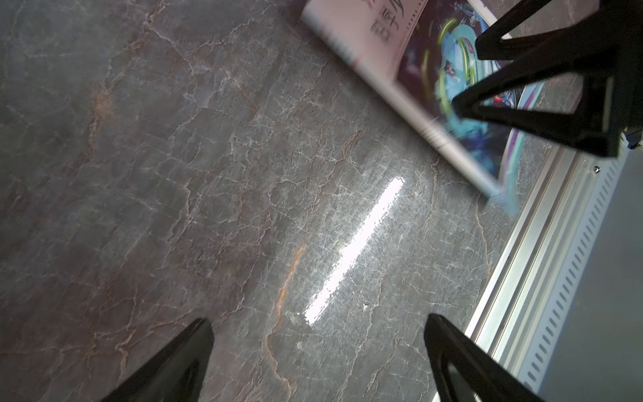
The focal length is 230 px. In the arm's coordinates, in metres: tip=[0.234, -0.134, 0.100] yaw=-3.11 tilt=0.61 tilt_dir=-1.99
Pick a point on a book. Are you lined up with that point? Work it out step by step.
Book: at (417, 70)
Spot straight below the gripper: (286, 274)
Offset right in the picture ≈ 0.126 m
Offset up in the picture ≈ 0.177 m
Picture right, in the arm's axes = (cos(yaw), sin(yaw)) = (cos(-3.11), sin(-3.11)) = (-1.000, -0.032)
Picture up, in the arm's axes = (-sin(yaw), cos(yaw)) = (0.032, -1.000)
Move = offset right × picture right + offset up × picture up = 0.126 × (-1.000, -0.032) + 0.177 × (0.032, -1.000) = (-0.120, -0.181) m
Target = tip + move = (0.234, -0.134) + (-0.120, -0.181) = (0.114, -0.315) m
Distance to move = √((-0.120)² + (-0.181)²) = 0.217 m
Lined up (within 0.02 m)? 0.217 ≥ 0.02, so no
